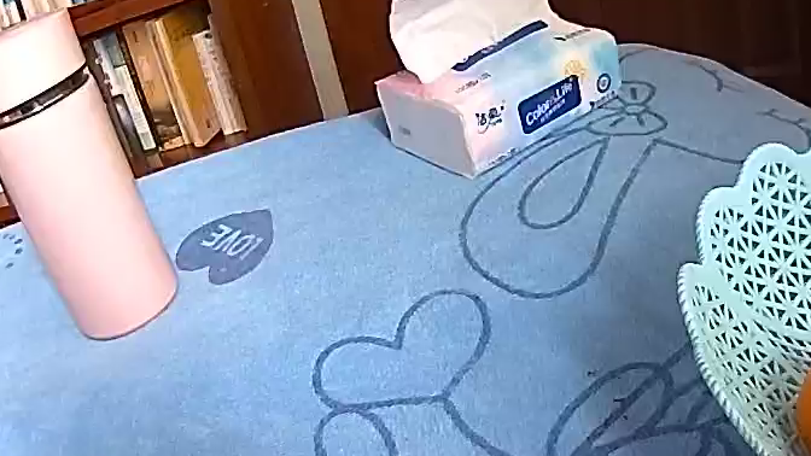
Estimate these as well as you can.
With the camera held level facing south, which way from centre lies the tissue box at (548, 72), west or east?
west
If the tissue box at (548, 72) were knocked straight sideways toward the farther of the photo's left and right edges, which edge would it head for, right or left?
left
